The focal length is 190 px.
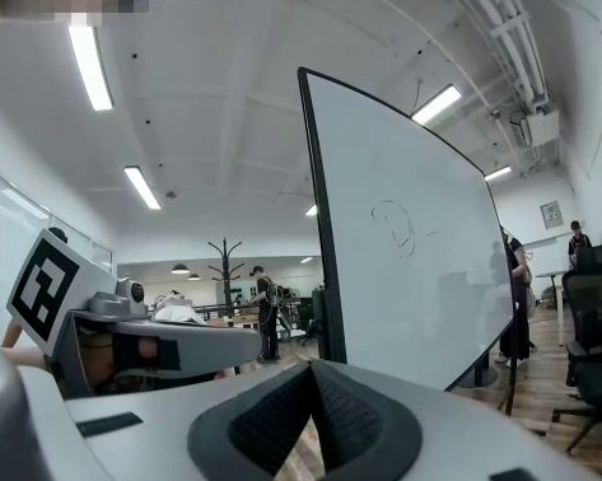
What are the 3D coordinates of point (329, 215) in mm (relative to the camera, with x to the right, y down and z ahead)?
(49, -44, 335)

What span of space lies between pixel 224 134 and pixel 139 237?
12.360ft

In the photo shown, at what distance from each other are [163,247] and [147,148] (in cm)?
272.5

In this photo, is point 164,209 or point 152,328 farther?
point 164,209

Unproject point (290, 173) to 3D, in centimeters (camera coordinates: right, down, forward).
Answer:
(-23.3, -150.2, 425.7)

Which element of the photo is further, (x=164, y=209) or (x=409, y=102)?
(x=164, y=209)

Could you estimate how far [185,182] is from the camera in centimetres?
397.7

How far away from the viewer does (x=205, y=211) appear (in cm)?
496.8

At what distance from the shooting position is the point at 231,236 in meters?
5.111

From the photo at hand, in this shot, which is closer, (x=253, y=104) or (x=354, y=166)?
(x=354, y=166)

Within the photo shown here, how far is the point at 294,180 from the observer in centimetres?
446.9

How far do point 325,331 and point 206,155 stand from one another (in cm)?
408.5

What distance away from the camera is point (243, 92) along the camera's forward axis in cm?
239.3

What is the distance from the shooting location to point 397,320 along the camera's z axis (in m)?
0.331

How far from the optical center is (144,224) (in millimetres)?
4495

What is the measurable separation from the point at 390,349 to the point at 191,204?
5.481 metres

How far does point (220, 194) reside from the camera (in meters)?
4.737
